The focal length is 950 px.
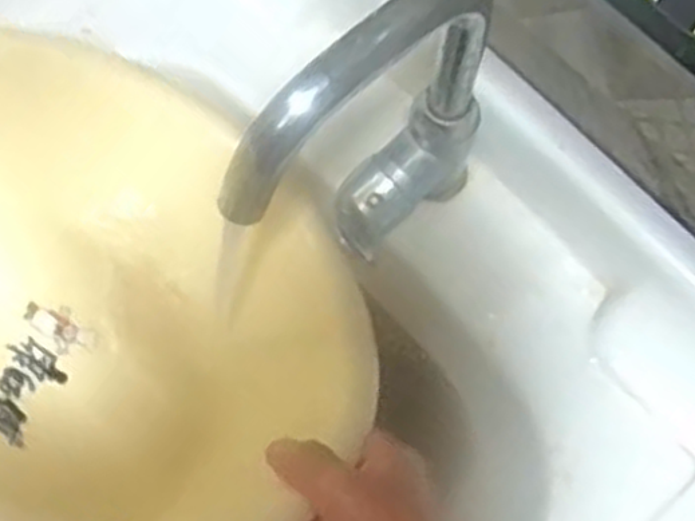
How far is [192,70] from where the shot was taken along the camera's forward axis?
71.0cm

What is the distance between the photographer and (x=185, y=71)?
70.9 cm

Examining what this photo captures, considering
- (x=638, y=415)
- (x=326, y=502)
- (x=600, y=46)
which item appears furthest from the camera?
(x=638, y=415)

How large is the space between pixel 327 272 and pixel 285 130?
0.566ft

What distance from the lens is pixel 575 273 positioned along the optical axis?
633 mm

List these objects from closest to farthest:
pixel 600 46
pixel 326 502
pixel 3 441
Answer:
pixel 326 502
pixel 3 441
pixel 600 46

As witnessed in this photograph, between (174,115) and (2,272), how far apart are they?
0.474 feet

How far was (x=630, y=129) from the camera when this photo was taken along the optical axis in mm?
567

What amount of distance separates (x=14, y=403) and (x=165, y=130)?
0.196 m

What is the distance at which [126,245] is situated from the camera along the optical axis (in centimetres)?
60.8

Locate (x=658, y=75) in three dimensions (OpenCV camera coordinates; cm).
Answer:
(16.4, -9.8, 51.6)

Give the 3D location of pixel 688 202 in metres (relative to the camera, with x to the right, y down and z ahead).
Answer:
(0.198, -0.034, 0.568)

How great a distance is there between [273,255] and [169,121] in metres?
0.109

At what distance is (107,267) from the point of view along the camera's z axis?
1.942 ft

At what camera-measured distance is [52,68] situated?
53.8 cm

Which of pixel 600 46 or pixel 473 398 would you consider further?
pixel 473 398

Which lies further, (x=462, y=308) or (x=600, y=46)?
(x=462, y=308)

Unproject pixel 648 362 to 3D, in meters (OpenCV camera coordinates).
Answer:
(0.189, 0.064, 0.614)

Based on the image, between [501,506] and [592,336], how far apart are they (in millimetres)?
123

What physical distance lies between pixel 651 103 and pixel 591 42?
0.048 m

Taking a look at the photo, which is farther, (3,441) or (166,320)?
(166,320)

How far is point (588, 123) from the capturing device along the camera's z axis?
59.5 cm

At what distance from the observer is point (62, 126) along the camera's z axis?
1.831 feet
